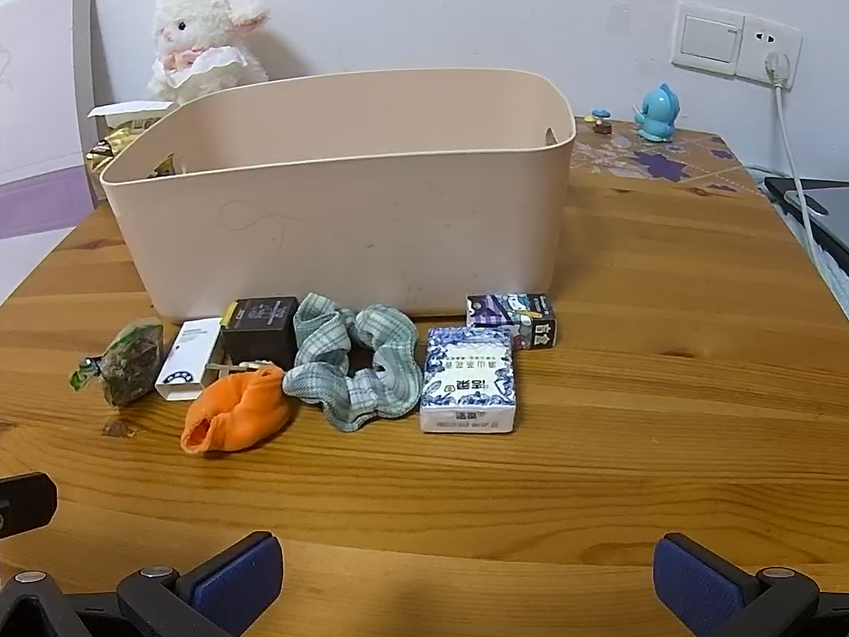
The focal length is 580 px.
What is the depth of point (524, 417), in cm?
30.2
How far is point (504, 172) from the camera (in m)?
0.277
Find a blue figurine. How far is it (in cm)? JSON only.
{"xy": [659, 110], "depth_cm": 58.0}
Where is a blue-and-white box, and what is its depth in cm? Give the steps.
Pixel: (470, 379)
Endpoints: (423, 379), (514, 380)
Span in the image = sqrt((514 - 423)^2 + (380 - 379)^2) = 91 px
Physical span ≈ 4.6 cm
Depth = focal length * physical span / span in the image = 580 * 4.6 / 91 = 29.3 cm
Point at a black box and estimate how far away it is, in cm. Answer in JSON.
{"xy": [260, 329], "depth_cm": 30.5}
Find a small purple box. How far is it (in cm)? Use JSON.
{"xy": [511, 319], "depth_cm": 32.5}
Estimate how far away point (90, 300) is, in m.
0.386
